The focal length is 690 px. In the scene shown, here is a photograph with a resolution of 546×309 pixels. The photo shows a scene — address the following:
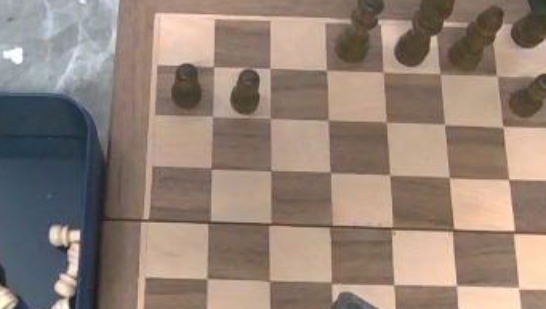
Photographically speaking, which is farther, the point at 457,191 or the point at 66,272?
the point at 457,191

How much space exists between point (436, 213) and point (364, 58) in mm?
93

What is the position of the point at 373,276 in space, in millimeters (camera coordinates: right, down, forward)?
(49, 61, 350)

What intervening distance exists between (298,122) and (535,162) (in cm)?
12.4

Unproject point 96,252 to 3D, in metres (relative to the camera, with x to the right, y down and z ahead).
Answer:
(-0.087, 0.048, 0.330)

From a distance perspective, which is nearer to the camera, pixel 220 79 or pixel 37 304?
pixel 37 304

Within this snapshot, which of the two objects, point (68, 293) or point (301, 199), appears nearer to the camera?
point (68, 293)

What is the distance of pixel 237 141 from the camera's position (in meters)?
0.37

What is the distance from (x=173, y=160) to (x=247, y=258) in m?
0.06

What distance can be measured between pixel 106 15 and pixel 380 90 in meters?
0.17

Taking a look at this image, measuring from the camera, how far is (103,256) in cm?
33.6

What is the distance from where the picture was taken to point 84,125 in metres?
0.35

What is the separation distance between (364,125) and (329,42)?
0.05 m

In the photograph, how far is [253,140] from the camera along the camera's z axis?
36.9 cm

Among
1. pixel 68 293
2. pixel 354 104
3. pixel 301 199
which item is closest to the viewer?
pixel 68 293

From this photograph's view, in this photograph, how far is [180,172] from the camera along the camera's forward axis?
1.172ft

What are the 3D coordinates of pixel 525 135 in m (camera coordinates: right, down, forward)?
(0.130, -0.009, 0.390)

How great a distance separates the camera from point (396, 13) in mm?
410

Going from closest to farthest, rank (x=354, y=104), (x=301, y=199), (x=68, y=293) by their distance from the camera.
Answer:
(x=68, y=293), (x=301, y=199), (x=354, y=104)

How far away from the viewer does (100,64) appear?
1.323ft

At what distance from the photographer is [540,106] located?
394 millimetres

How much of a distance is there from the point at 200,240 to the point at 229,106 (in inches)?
3.00

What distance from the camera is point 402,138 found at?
381 mm
